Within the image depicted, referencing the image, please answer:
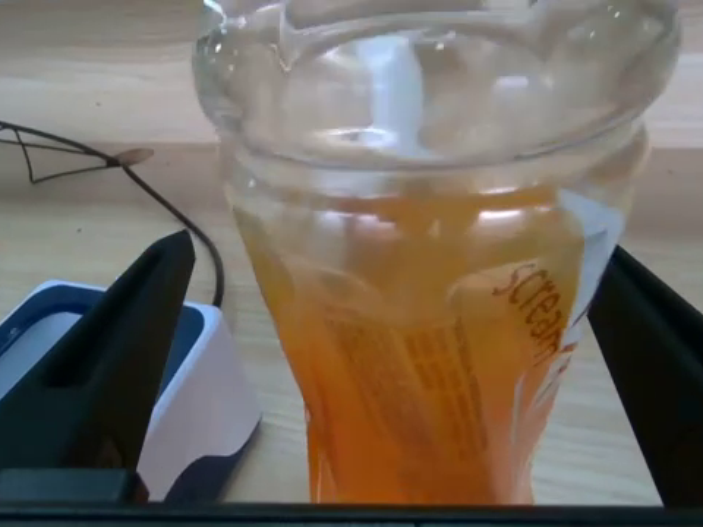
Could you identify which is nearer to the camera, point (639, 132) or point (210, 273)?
point (210, 273)

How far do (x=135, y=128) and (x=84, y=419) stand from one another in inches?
20.38

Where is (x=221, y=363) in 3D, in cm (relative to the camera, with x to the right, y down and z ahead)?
(-4.8, 3.7, 17.9)

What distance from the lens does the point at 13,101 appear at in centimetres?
53.7

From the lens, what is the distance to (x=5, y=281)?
1.103 ft

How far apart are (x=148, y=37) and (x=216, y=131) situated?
0.103 m

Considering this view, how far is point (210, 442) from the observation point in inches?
6.94

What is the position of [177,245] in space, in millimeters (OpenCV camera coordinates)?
(-41, -4, 115)

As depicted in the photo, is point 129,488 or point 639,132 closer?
point 129,488

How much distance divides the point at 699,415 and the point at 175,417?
140 millimetres

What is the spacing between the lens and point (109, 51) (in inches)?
18.55

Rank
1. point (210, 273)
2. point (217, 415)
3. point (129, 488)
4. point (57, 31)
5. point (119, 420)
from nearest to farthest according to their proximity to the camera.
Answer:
point (129, 488) < point (119, 420) < point (217, 415) < point (210, 273) < point (57, 31)

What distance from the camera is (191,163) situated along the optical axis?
0.470m

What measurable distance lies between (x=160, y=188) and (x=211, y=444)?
0.314 m

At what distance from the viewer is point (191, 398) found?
0.163 meters

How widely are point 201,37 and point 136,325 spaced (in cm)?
42.3

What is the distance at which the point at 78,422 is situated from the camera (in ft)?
0.231

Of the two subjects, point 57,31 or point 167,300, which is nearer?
point 167,300

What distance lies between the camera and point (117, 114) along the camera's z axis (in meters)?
0.515

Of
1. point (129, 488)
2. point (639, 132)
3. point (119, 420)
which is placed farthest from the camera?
point (639, 132)

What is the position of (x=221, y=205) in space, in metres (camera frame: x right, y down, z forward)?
(-0.106, -0.047, 0.395)

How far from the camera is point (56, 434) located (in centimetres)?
6.8

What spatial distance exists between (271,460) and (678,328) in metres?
0.165
